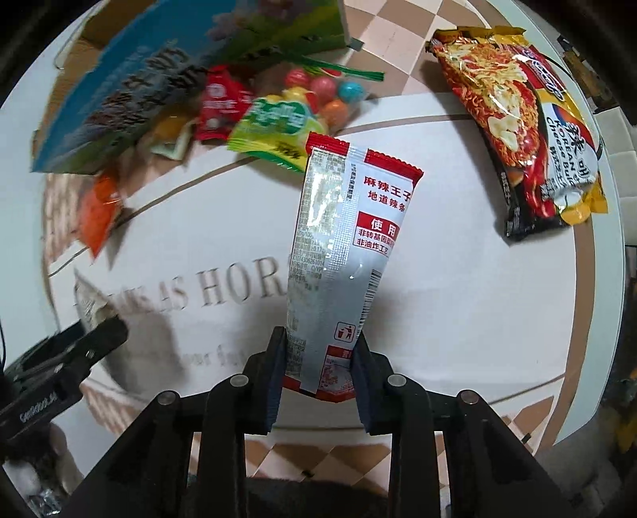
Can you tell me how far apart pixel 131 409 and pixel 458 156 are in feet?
1.86

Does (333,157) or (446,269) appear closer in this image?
(333,157)

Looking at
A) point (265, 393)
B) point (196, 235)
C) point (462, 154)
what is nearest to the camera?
point (265, 393)

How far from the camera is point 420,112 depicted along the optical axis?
0.17 metres

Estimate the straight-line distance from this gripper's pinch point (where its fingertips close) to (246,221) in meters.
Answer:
0.13

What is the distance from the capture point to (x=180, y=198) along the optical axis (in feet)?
0.72

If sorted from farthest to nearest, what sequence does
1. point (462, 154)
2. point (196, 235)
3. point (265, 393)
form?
point (196, 235) > point (462, 154) > point (265, 393)

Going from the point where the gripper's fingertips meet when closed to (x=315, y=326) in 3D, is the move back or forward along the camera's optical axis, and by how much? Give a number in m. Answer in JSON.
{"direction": "back", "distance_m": 0.029}

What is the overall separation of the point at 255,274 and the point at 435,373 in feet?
0.59

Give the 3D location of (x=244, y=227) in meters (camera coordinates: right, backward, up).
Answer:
(-0.064, -0.206, 0.036)

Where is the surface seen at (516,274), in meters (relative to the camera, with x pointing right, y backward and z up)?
(0.169, -0.162, -0.004)

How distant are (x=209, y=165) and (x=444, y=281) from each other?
0.24 m

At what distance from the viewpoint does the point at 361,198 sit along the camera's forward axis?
0.09 metres

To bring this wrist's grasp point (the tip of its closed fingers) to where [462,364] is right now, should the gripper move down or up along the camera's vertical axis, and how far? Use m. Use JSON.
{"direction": "down", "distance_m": 0.048}

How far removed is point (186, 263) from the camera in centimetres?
22.3

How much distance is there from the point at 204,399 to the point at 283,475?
0.921ft

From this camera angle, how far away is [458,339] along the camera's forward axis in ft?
0.59

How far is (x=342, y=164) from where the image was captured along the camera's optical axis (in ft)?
0.28

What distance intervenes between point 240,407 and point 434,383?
18.6 centimetres

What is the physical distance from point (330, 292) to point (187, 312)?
0.20 meters

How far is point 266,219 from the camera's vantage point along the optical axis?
20.2 cm

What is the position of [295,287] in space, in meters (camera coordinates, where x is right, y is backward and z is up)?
(-0.009, -0.098, -0.007)

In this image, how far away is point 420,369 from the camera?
0.615 ft

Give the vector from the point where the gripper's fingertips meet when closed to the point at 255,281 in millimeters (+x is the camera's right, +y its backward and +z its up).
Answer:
(-57, -83, 25)

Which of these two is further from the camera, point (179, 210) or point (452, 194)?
point (179, 210)

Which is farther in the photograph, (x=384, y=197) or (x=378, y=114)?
(x=378, y=114)

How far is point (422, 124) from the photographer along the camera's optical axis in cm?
16.7
